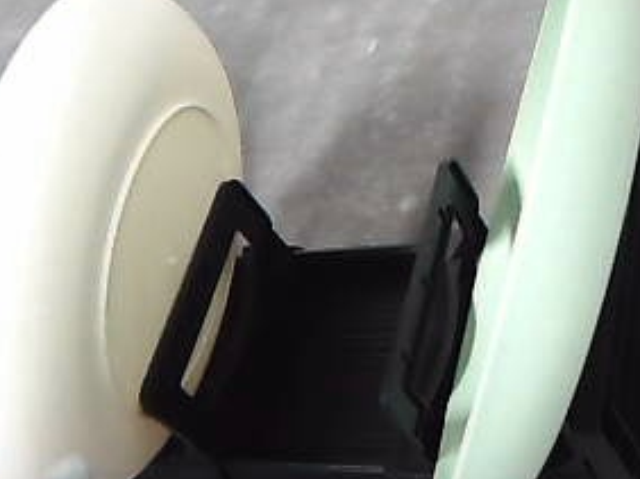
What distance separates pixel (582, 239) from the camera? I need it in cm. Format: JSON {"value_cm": 22.8}
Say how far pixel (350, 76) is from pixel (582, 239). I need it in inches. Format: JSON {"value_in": 13.6}
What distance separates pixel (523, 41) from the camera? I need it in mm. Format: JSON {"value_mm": 508}
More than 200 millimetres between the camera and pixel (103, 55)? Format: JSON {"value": true}
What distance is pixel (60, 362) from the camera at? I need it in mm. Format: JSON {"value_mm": 327}
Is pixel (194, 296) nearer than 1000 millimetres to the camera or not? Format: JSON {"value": true}
